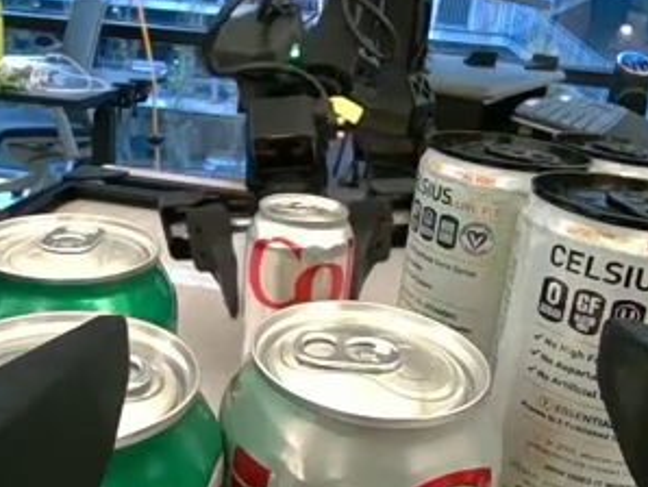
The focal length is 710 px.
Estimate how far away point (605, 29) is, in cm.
327.5
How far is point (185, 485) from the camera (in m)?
0.139
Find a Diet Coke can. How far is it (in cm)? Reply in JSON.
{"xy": [298, 255], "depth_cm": 38.5}
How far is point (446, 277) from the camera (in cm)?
24.1
